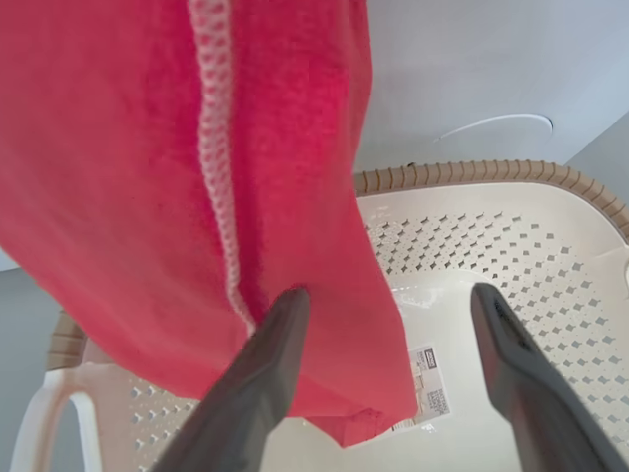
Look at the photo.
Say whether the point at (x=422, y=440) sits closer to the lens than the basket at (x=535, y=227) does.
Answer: nope
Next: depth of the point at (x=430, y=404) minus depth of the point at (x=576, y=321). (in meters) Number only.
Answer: 0.055
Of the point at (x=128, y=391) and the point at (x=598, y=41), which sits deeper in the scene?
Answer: point at (x=128, y=391)
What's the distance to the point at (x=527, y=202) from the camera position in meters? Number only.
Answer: 0.206
